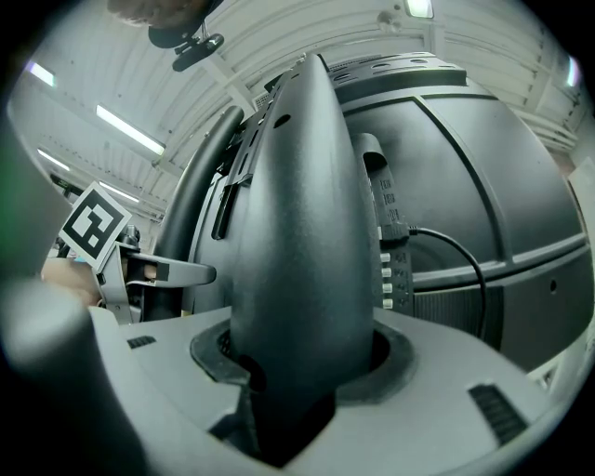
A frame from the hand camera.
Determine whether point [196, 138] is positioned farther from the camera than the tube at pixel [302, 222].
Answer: Yes
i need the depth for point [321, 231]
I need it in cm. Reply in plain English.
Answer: Measured from the camera, point [321, 231] is 6.1cm away.
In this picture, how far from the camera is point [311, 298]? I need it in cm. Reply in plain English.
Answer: Point [311, 298] sits 5.3cm from the camera.
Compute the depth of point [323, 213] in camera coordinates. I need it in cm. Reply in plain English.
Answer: Looking through the camera, point [323, 213] is about 6.3cm away.
